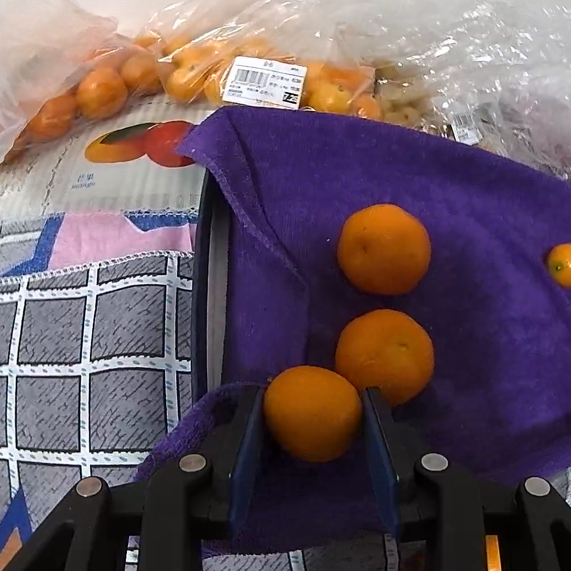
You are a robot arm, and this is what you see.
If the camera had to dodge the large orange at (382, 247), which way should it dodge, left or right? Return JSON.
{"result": "left"}
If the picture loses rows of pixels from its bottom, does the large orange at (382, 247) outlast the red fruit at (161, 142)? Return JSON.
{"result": "no"}
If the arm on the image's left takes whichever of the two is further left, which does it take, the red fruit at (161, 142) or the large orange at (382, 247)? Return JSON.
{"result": "the red fruit"}
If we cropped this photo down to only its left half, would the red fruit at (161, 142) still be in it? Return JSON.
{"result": "yes"}
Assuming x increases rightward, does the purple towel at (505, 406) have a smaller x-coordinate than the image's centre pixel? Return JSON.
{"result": "no"}
